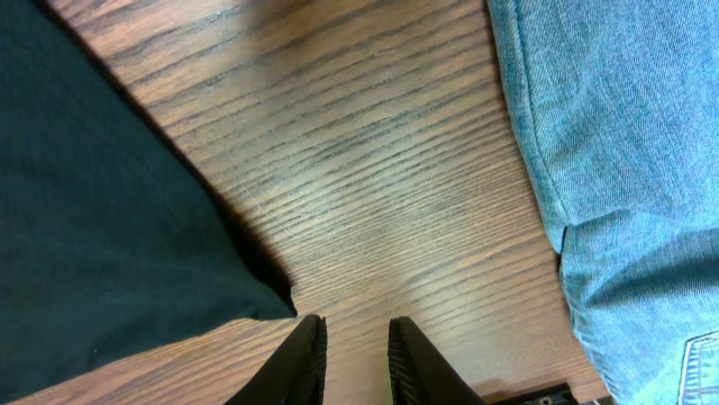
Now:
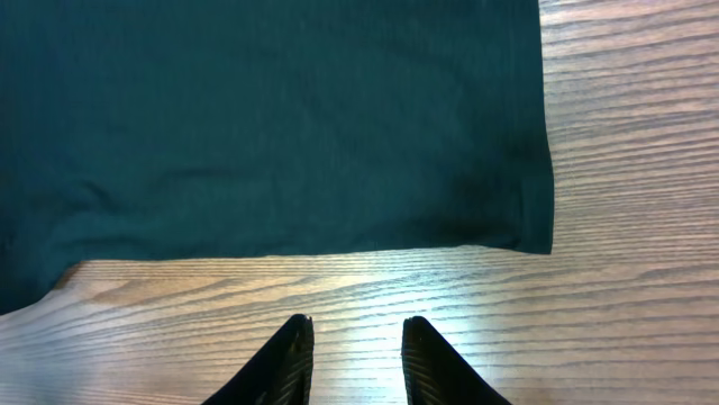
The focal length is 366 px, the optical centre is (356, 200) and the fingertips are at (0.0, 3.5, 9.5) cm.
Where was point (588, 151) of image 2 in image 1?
[286, 198]
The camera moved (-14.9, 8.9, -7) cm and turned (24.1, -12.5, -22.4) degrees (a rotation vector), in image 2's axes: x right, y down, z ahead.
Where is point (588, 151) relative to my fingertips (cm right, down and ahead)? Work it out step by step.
In image 1: (286, 198)
Lens distortion: small
With the camera's turn undone = (286, 198) rotated by (-24.1, 12.5, 22.4) degrees = (338, 343)
Parallax in x = 338 − 588 = -250 px
Pixels from centre = 338 − 356 = -18 px
Depth = (focal length × move right − pixels from centre × move ahead) ÷ parallax = (366 × (-14.9) − (-18) × (-7)) ÷ (-250) = (-5453.4 − 126) ÷ (-250) = -5579.4 ÷ (-250) = 22.3 cm
Right of the camera ≈ 14.3 cm
Down from the camera ≈ -3.0 cm
Offset = (right, down, depth) − fingertips = (14.3, -3.0, 22.3) − (0.0, 3.5, 9.5) = (14.3, -6.5, 12.8) cm
Between the fingers? no
